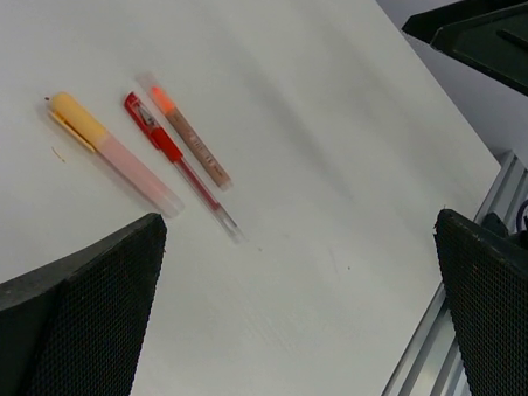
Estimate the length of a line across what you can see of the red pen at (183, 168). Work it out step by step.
True size ≈ 14.3 cm
Edge pixels: (126, 98), (239, 236)
Size in pixels = sqrt((239 - 126)^2 + (236 - 98)^2) = 178 px
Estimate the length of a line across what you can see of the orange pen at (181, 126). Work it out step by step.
True size ≈ 12.1 cm
Edge pixels: (142, 74), (228, 187)
Size in pixels = sqrt((228 - 142)^2 + (187 - 74)^2) = 142 px
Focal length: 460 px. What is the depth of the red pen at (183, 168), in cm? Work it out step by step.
Distance = focal length * true size / size in pixels = 460 * 14.3 / 178 = 37.0 cm
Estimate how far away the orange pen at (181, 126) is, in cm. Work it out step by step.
Distance = focal length * true size / size in pixels = 460 * 12.1 / 142 = 39.2 cm
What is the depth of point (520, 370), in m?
0.091
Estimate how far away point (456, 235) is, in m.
0.130
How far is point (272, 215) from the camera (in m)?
0.405
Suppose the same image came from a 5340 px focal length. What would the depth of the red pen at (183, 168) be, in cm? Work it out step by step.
Distance = focal length * true size / size in pixels = 5340 * 14.3 / 178 = 429.0 cm
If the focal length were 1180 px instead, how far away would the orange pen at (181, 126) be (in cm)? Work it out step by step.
Distance = focal length * true size / size in pixels = 1180 * 12.1 / 142 = 100.5 cm
